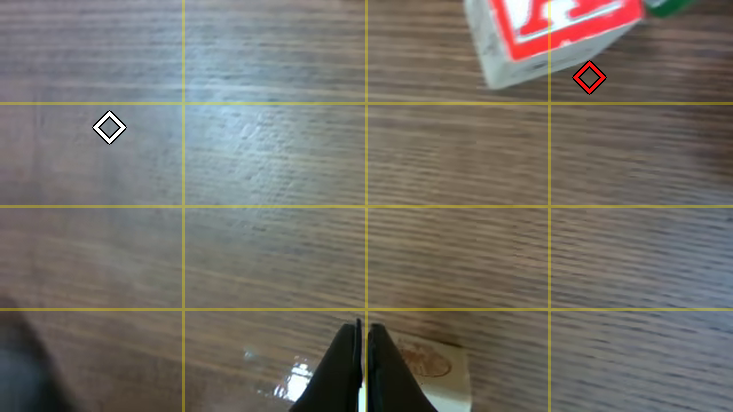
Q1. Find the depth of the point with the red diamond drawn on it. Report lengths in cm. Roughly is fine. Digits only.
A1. 11

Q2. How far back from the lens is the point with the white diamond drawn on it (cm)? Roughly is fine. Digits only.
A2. 14

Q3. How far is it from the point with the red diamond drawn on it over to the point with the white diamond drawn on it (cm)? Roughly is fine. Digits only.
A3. 17

